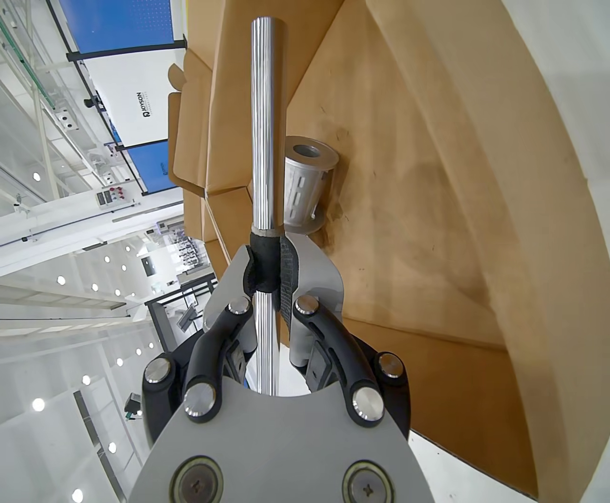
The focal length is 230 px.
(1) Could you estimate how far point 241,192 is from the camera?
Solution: 35.7 centimeters
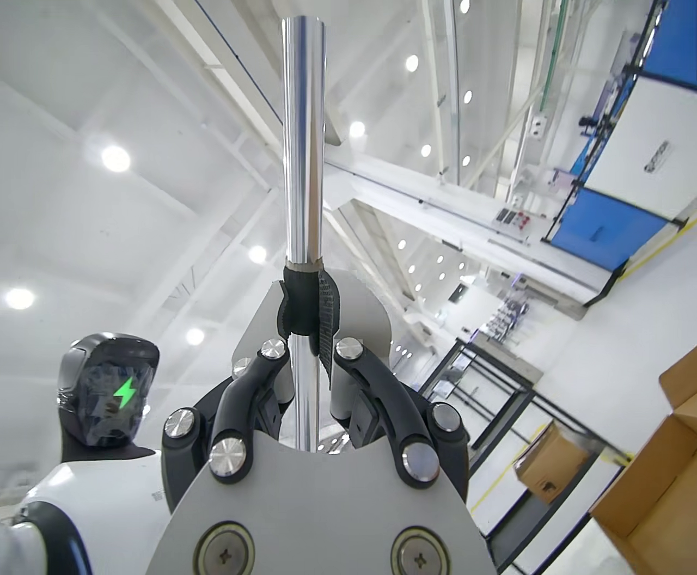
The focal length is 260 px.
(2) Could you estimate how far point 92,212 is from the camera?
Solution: 280.0 centimeters
